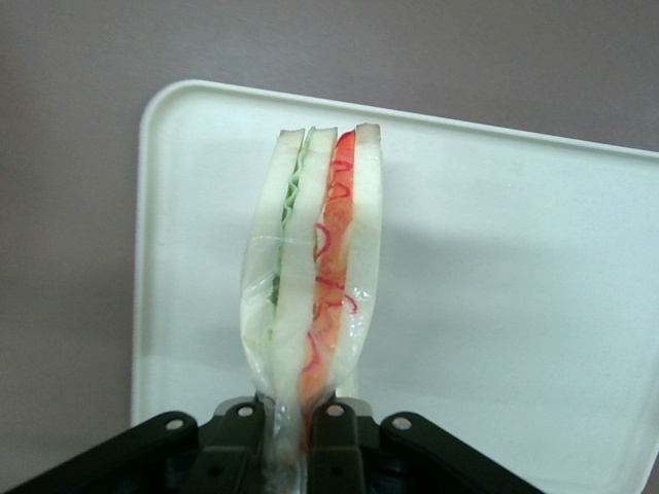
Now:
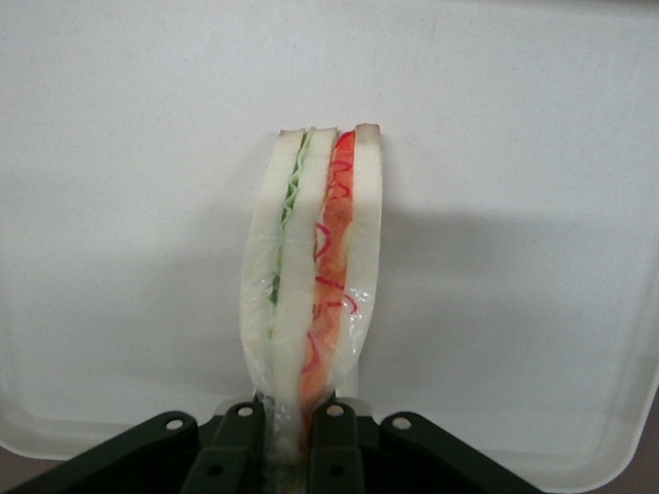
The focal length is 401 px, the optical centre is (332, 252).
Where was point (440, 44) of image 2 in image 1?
[527, 178]
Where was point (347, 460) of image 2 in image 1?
on the gripper
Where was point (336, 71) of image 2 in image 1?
[450, 190]
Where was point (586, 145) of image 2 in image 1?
[624, 253]
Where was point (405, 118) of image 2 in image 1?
[496, 226]
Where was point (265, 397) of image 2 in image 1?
on the gripper
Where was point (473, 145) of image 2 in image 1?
[543, 248]
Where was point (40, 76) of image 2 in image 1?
[232, 179]
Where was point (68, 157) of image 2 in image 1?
[241, 237]
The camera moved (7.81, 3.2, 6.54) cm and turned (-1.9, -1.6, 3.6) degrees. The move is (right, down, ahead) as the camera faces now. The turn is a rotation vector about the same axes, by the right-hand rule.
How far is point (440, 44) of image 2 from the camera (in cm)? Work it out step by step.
Same point in image 1: (527, 178)
Lens distortion: small
Corrected for the turn = (527, 178) rotated by (1.9, 1.6, -3.6) degrees = (537, 150)
Parallax in y = 150 − 44 = 106 px
Pixels from centre = 150 − 252 = -102 px
Depth = (focal length × move down − pixels from centre × move ahead) ÷ parallax = (401 × 3.2 − (-102) × 6.54) ÷ 106 = (1283.2 − (-667.08)) ÷ 106 = 1950.28 ÷ 106 = 18.4 cm
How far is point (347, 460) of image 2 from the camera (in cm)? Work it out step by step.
Same point in image 1: it moves with the camera, so can't triangulate
Depth by eye ≈ 8.9 cm
